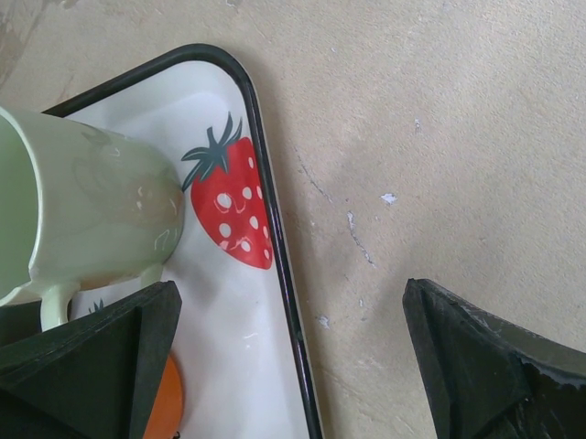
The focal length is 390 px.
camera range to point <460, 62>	0.174 metres
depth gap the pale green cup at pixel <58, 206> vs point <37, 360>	0.079 metres
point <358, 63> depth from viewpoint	0.194 metres
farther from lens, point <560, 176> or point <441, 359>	Point <560, 176>
